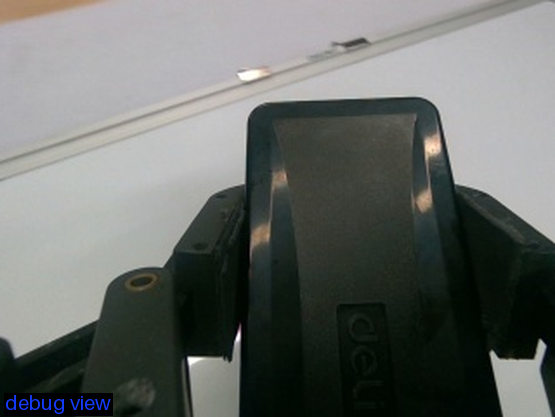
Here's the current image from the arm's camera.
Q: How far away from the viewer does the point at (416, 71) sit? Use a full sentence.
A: The point at (416, 71) appears at a camera distance of 250 millimetres.
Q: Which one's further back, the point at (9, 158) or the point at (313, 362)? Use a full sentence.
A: Of the point at (9, 158) and the point at (313, 362), the one farther from the camera is the point at (9, 158).
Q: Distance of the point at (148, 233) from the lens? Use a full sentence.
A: The estimated depth of the point at (148, 233) from the camera is 183 millimetres.
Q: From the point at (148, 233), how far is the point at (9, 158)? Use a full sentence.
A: The segment joining the point at (148, 233) and the point at (9, 158) has a length of 85 millimetres.
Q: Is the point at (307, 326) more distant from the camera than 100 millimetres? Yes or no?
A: No
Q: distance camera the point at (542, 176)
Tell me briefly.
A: The point at (542, 176) is at a depth of 202 millimetres.
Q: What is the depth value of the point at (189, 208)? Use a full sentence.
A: The estimated depth of the point at (189, 208) from the camera is 191 millimetres.
